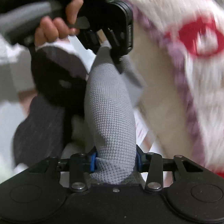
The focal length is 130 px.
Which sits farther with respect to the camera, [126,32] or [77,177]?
[126,32]

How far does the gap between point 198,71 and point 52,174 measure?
44.6 cm

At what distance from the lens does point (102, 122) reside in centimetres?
11.8

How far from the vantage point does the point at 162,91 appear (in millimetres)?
425

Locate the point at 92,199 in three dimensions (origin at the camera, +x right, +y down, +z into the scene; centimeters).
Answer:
(-0.9, 3.8, 4.6)

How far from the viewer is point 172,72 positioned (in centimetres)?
38.6

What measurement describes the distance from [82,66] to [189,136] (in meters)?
0.422

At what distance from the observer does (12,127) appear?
135mm

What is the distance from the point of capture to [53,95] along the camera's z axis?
20.9 cm

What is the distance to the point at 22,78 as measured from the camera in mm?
170

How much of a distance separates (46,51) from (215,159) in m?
0.611

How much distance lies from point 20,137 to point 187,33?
0.507 meters

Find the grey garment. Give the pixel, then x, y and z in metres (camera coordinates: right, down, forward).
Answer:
(111, 110), at (-0.001, -0.001, 0.125)

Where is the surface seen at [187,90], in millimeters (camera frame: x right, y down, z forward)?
(248, -75, 364)

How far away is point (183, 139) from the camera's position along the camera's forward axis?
0.417m

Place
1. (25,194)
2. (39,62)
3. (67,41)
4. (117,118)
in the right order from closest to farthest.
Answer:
(25,194) → (117,118) → (39,62) → (67,41)

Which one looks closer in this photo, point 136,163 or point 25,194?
point 25,194

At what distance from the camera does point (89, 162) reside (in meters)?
0.091
